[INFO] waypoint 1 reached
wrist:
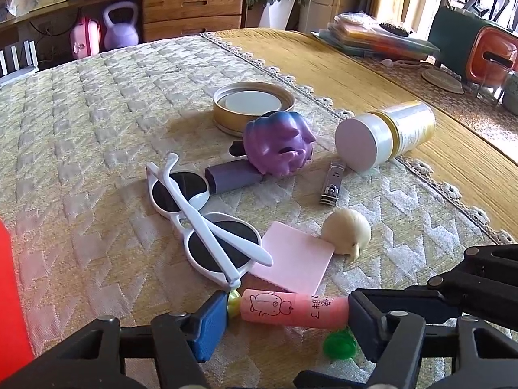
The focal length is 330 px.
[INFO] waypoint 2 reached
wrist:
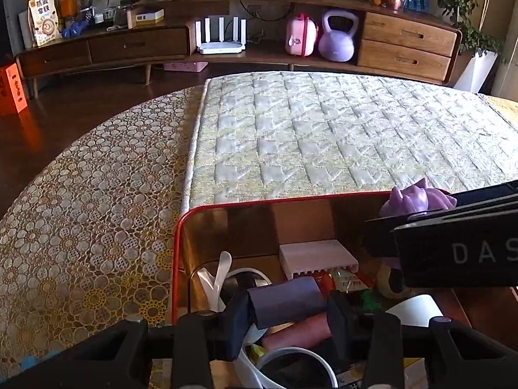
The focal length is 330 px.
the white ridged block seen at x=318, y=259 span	43 mm.
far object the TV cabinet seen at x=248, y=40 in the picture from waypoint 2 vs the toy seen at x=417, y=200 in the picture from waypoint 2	The TV cabinet.
